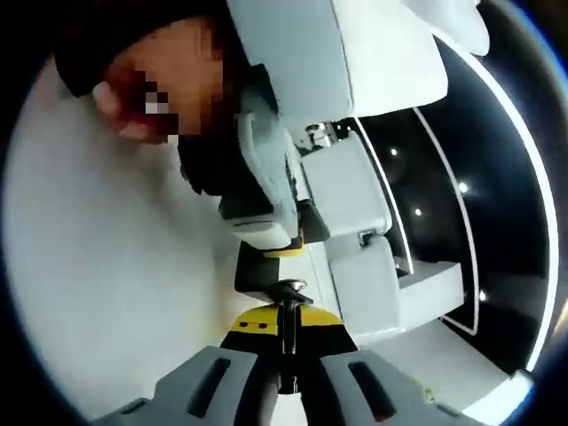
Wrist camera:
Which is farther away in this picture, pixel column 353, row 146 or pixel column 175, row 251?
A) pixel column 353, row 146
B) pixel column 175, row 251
A) pixel column 353, row 146
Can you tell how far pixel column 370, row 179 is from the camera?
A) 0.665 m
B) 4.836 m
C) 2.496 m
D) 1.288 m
A) 0.665 m
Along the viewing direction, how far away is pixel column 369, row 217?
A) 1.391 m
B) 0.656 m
B) 0.656 m
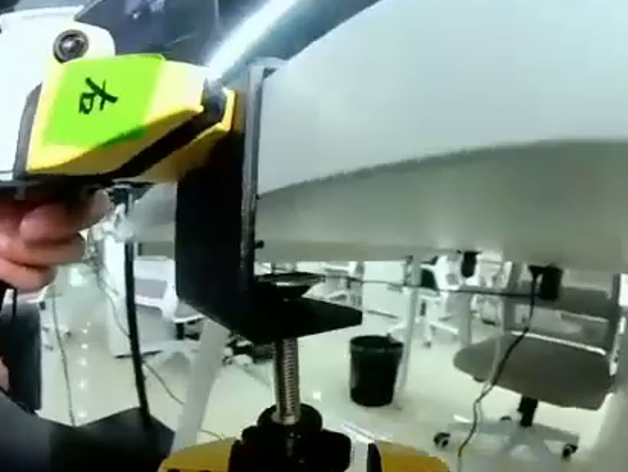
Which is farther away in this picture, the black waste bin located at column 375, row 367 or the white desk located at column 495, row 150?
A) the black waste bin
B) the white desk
A) the black waste bin
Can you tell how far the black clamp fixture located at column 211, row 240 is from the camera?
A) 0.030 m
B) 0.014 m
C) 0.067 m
C) 0.067 m
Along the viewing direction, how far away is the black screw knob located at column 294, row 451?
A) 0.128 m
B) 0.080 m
B) 0.080 m
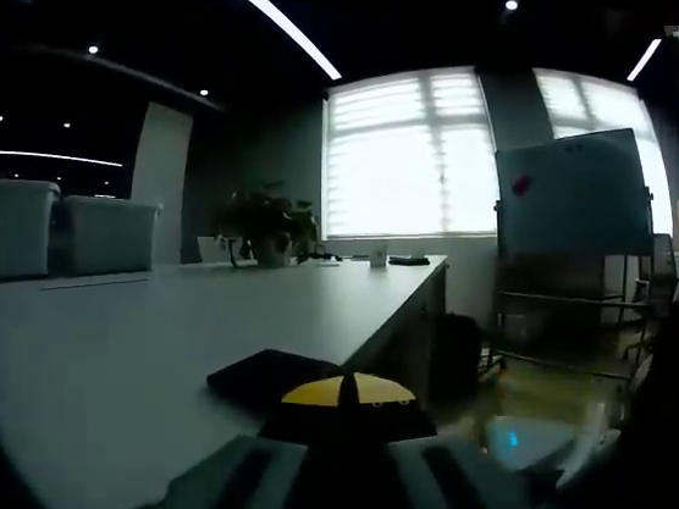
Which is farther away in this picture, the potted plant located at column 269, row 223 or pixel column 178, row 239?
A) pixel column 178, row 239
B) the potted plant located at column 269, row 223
A) pixel column 178, row 239
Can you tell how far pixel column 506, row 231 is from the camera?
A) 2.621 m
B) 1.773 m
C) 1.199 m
C) 1.199 m
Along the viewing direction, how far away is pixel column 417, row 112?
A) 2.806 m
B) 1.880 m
B) 1.880 m
